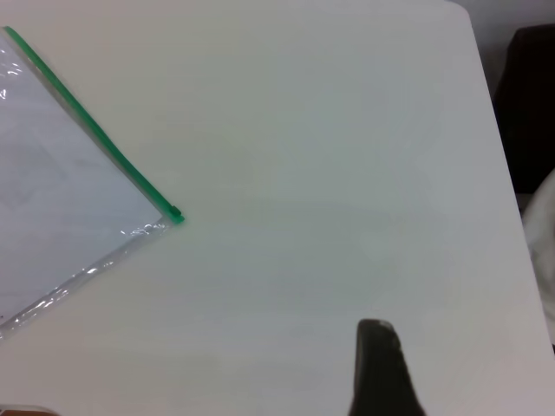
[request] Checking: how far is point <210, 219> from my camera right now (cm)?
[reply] Approximately 53.8 cm.
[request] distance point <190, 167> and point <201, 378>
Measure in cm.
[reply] I get 22.6 cm.
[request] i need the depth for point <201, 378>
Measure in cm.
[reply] Around 45.4 cm.
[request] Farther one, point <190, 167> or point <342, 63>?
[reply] point <342, 63>
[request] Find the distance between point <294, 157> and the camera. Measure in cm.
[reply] 58.9 cm or so.
